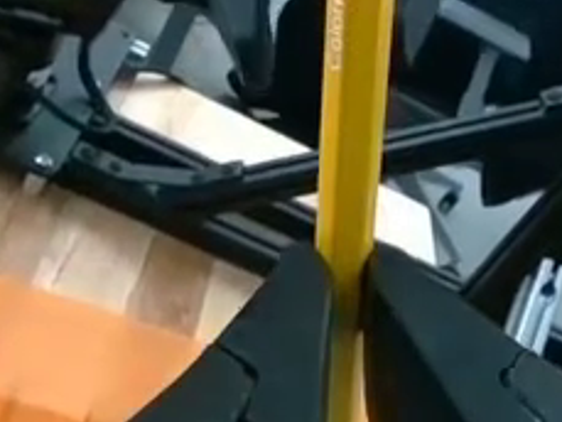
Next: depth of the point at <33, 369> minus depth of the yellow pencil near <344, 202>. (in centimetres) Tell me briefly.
The point at <33, 369> sits 27.9 cm further back.
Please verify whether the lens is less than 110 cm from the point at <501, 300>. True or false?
true
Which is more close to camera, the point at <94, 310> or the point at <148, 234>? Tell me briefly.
Pretty sure it's the point at <94, 310>.
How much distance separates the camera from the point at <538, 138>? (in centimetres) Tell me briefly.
46.8 cm, roughly.
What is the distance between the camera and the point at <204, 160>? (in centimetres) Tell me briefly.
Its depth is about 56.8 cm.
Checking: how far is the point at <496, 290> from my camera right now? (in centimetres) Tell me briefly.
It's 53.2 cm away.
